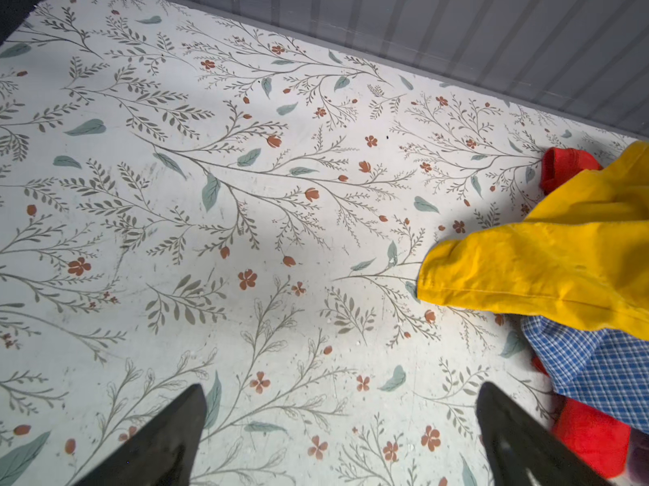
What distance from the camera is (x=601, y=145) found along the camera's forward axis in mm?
418

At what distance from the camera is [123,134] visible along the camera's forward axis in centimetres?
28.1

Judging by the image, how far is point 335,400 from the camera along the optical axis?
22.0 centimetres

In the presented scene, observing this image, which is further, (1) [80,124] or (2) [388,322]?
(1) [80,124]

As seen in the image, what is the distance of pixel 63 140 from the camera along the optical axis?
268 millimetres

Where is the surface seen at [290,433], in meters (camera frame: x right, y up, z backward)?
(-0.025, -0.134, -0.207)

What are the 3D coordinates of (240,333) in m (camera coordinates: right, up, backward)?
(-0.068, -0.069, -0.228)

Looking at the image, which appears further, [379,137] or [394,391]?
[379,137]

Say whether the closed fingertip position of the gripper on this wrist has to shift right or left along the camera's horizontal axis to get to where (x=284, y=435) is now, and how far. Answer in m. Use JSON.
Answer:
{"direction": "left", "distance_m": 0.034}

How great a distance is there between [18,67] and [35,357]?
27.3 cm

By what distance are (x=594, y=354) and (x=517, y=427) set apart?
0.236 metres

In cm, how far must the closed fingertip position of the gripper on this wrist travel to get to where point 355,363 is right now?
14.8

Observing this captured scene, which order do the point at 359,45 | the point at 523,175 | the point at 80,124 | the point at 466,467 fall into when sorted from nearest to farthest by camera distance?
1. the point at 466,467
2. the point at 80,124
3. the point at 523,175
4. the point at 359,45

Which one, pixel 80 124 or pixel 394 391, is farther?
pixel 80 124

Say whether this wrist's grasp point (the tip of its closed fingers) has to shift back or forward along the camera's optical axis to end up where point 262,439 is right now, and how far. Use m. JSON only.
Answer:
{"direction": "forward", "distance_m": 0.109}

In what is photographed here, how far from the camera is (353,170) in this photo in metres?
0.312

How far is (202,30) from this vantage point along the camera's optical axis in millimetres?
356

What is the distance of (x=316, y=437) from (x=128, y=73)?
1.271 feet

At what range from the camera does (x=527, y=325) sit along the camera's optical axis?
217 millimetres

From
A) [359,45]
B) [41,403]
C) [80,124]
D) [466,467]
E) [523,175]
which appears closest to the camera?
[41,403]

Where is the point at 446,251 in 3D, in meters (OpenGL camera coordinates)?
(0.129, -0.009, -0.278)

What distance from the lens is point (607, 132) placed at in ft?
1.426

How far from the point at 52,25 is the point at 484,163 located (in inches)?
20.79

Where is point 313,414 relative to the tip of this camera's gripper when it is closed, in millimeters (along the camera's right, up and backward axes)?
(-13, -74, -119)

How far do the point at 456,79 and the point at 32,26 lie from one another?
1.821 ft

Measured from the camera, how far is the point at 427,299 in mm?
260

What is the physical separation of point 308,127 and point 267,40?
0.480ft
